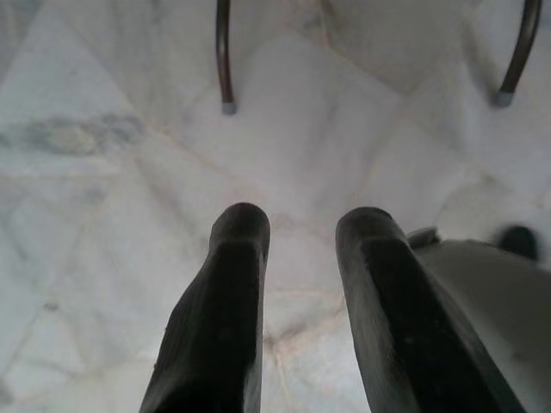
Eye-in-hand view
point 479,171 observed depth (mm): 586
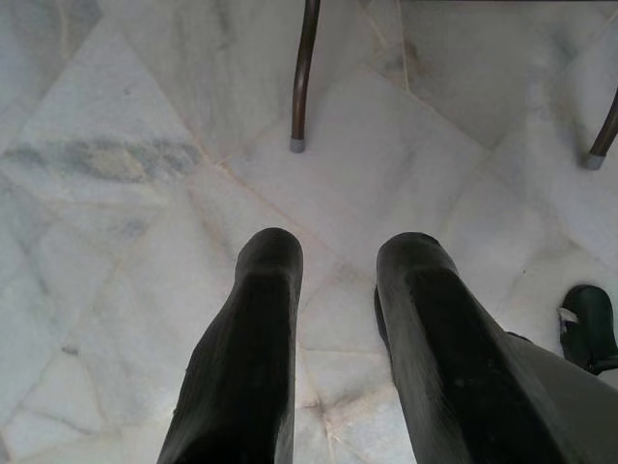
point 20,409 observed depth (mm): 715
